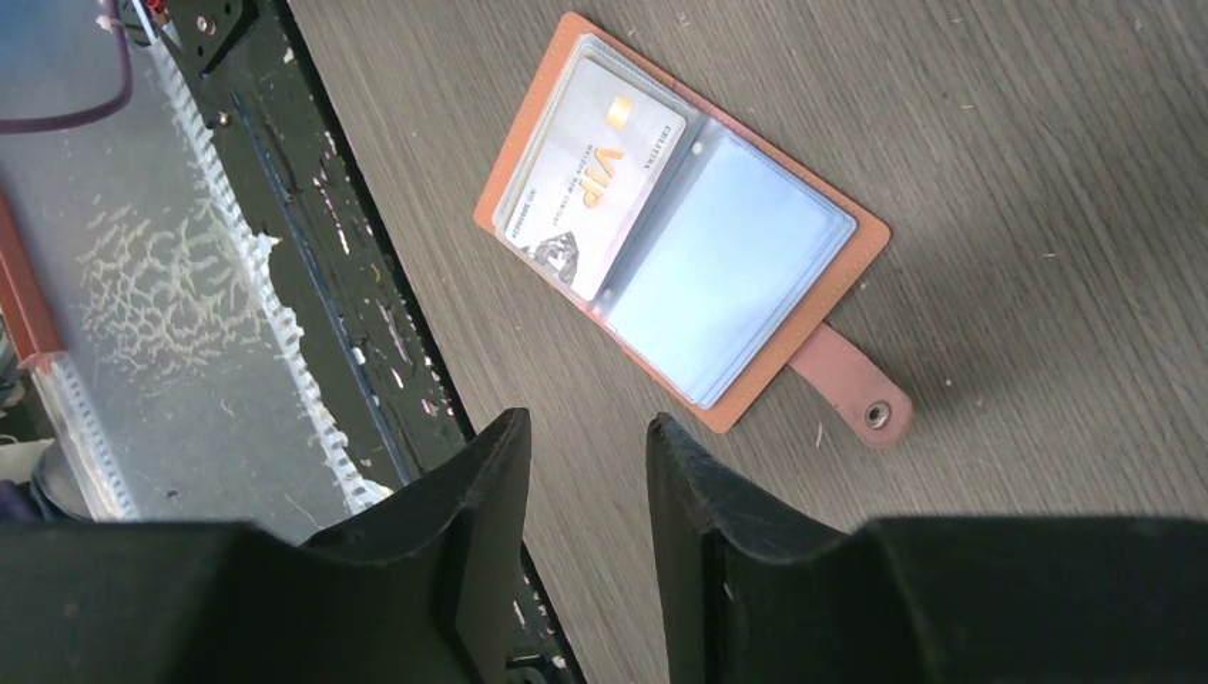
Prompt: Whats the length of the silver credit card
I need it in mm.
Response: 85 millimeters

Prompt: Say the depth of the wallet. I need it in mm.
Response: 242 millimeters

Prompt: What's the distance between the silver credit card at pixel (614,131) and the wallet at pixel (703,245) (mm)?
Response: 58 millimeters

